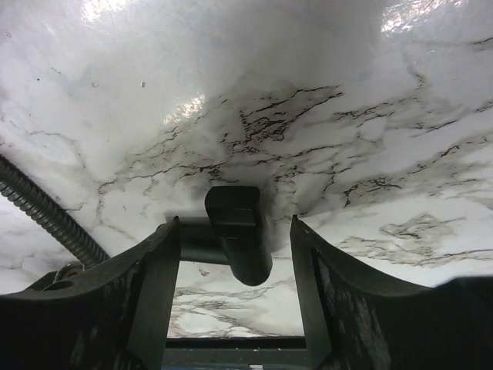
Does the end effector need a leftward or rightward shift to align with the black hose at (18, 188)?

Left

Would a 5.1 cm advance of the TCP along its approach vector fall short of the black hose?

No

